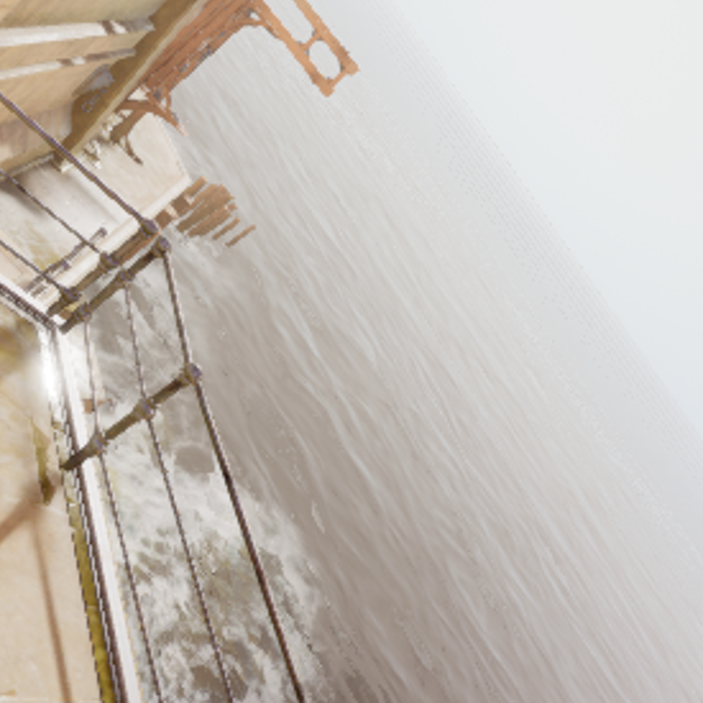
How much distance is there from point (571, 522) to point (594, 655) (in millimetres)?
15239

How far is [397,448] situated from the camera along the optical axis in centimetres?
3433

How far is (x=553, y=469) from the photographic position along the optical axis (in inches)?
2353

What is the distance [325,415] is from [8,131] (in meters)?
16.2

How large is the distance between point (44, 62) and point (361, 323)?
1108 inches

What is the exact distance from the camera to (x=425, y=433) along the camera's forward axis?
38926 millimetres

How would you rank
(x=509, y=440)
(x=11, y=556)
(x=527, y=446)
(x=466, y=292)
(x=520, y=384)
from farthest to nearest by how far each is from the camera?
(x=466, y=292) → (x=520, y=384) → (x=527, y=446) → (x=509, y=440) → (x=11, y=556)

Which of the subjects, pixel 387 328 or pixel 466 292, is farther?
pixel 466 292

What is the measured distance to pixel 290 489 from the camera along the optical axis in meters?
24.4

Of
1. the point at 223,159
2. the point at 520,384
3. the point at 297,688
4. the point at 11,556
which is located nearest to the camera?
the point at 297,688

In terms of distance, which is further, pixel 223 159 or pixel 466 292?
pixel 466 292

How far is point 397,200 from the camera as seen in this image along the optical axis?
77.3 meters

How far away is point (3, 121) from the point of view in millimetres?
15982

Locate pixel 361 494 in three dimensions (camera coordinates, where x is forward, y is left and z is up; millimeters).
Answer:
(28366, -503, -5049)

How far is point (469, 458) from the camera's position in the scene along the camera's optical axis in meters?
42.4

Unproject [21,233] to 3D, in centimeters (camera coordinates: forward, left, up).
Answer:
(1684, 619, 219)

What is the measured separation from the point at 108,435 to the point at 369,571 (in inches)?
844

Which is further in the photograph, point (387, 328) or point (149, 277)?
point (387, 328)

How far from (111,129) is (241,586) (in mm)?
13016

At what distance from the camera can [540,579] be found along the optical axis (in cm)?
3948

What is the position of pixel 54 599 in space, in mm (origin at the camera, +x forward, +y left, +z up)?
(4214, 1440, -1245)

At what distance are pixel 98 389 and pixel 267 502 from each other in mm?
17711

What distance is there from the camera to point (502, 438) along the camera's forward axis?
5191 cm
